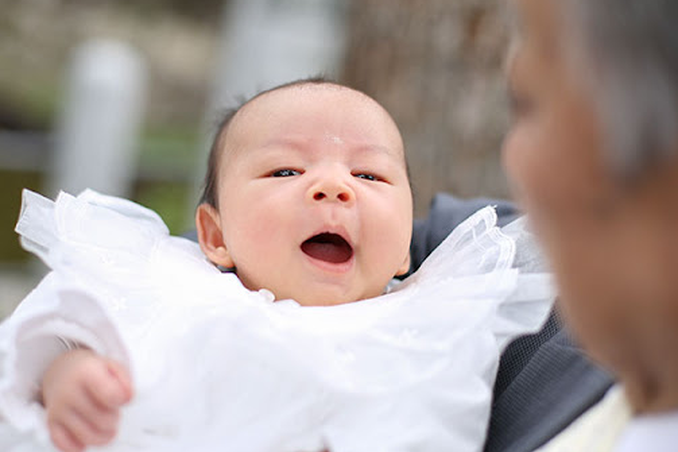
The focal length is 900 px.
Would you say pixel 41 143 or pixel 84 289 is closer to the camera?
pixel 84 289

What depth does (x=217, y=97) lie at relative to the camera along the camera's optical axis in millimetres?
6241

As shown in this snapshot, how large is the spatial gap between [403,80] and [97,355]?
359cm

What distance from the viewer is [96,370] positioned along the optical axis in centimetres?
111

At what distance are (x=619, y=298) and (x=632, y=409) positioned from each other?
211 mm

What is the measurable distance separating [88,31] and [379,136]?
9.50 m

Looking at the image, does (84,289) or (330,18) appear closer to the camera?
(84,289)

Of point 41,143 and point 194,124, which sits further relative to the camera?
point 194,124

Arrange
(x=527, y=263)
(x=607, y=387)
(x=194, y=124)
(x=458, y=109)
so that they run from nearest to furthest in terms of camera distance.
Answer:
(x=607, y=387) < (x=527, y=263) < (x=458, y=109) < (x=194, y=124)

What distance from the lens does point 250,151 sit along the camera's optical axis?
1.50m

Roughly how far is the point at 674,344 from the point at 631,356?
0.18 feet

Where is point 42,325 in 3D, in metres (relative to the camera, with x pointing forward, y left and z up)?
(1.15, 0.38, -0.13)

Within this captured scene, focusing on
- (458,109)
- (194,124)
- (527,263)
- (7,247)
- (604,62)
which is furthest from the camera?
(194,124)

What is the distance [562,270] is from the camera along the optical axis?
82cm

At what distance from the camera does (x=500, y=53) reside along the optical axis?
12.6 ft

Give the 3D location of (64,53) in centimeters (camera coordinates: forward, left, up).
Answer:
(991, 303, 190)

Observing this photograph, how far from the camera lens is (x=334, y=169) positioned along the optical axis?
4.74 ft

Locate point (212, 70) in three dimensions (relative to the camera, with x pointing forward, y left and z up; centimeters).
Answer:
(1103, 155, 190)

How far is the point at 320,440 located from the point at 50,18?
9.71 meters

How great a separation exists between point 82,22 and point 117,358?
32.2ft

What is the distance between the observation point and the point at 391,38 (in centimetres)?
471

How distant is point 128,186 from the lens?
5.33 metres

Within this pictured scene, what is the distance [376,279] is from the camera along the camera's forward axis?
4.68ft
